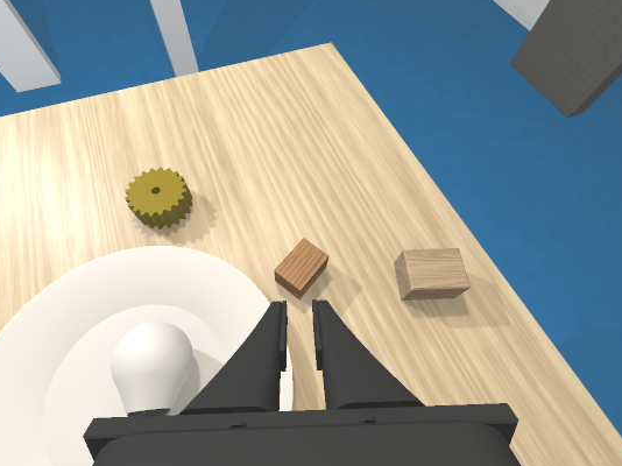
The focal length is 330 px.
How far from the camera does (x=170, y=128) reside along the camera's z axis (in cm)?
35.4

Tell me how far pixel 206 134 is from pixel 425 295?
273 millimetres

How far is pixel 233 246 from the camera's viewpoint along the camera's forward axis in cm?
29.1

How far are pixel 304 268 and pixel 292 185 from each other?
4.03 inches

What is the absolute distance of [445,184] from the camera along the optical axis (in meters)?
1.541

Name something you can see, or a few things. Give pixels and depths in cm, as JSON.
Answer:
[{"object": "plate", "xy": [70, 379], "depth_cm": 22.9}, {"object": "gear", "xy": [158, 198], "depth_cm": 28.3}, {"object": "bulb", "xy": [152, 367], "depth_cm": 19.3}, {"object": "block", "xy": [301, 268], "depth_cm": 25.9}]

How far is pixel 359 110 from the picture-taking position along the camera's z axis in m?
0.384

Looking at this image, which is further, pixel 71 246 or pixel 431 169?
pixel 431 169

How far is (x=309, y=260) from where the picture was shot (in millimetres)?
262

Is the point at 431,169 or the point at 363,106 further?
the point at 431,169

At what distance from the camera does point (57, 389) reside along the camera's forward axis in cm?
22.6

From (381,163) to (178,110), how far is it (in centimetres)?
23.4

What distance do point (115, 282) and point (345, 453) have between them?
0.809 ft

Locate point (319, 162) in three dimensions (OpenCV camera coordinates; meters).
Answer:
(0.009, -0.074, 0.343)

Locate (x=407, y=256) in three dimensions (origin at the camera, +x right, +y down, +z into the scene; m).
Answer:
(0.077, 0.019, 0.263)

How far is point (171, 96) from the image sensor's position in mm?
378

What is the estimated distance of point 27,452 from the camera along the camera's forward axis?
0.672 ft
